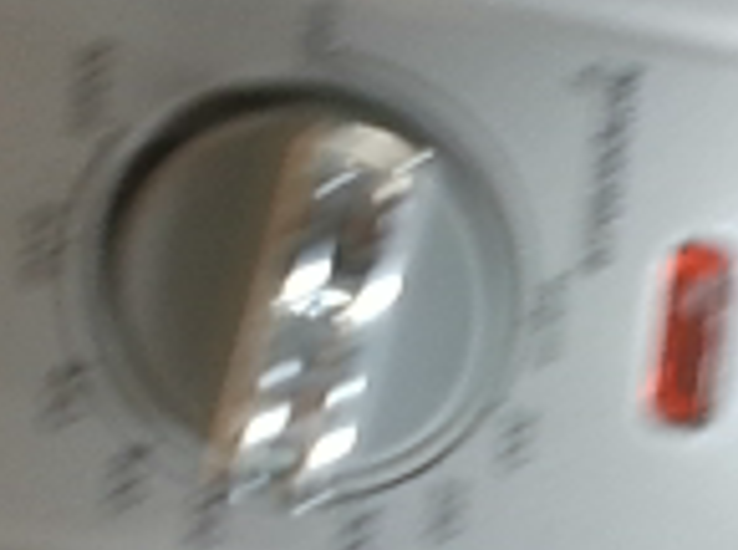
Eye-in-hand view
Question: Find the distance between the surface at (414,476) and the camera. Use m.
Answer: About 0.153 m

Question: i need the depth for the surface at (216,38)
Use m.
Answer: About 0.148 m

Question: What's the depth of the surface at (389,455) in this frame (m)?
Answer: About 0.146 m

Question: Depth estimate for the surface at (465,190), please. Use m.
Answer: About 0.147 m

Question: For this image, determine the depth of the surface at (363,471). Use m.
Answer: About 0.149 m

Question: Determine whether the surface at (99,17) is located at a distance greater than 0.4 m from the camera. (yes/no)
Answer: No

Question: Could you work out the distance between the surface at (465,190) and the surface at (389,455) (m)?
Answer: About 0.026 m

